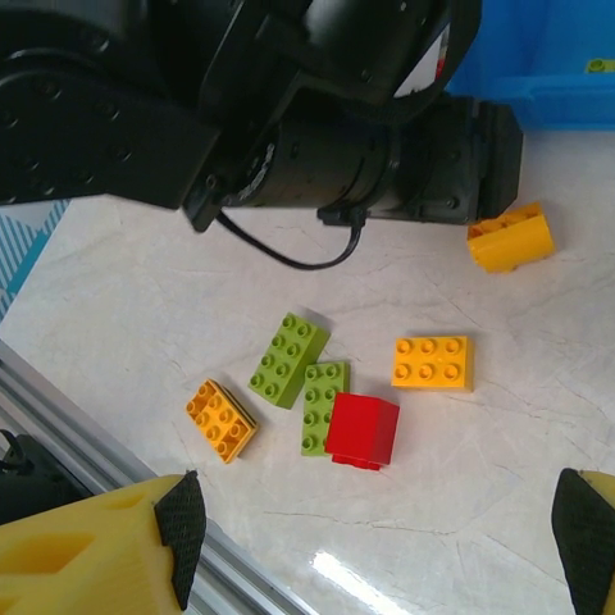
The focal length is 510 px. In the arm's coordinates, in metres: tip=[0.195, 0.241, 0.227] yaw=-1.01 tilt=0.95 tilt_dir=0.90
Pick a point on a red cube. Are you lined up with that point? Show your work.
Red cube: at (363, 429)
Where the gripper would land if lowered vertically: (545, 518)
Offset right in the picture ~ -0.094 m
Offset up in the picture ~ 0.051 m
Picture right, in the arm's axes = (cos(yaw), sin(yaw)) = (cos(-1.01), sin(-1.01)) = (0.532, -0.847)
Picture up, in the arm's axes = (-sin(yaw), cos(yaw)) = (0.847, 0.532)
Move = offset right * picture right + offset up * picture up = -0.094 * (0.532, -0.847) + 0.051 * (0.847, 0.532) = (-0.007, 0.107) m
New position = tip + move = (0.195, 0.241) + (-0.007, 0.107) = (0.188, 0.348) m
Length of the move = sqrt((-0.007)**2 + 0.107**2) = 0.107 m
Lined up (within 0.02 m)? 0.107 >= 0.02, so no
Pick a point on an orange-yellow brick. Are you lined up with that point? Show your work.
Orange-yellow brick: at (432, 363)
Where the gripper would land if lowered vertically: (545, 518)
Offset right in the picture ~ -0.052 m
Offset up in the picture ~ 0.090 m
Picture right, in the arm's axes = (cos(yaw), sin(yaw)) = (cos(-1.01), sin(-1.01)) = (0.532, -0.847)
Picture up, in the arm's axes = (-sin(yaw), cos(yaw)) = (0.847, 0.532)
Move = offset right * picture right + offset up * picture up = -0.052 * (0.532, -0.847) + 0.090 * (0.847, 0.532) = (0.049, 0.092) m
New position = tip + move = (0.195, 0.241) + (0.049, 0.092) = (0.244, 0.333) m
Length of the move = sqrt(0.049**2 + 0.092**2) = 0.104 m
Lined up (within 0.02 m)? 0.104 >= 0.02, so no
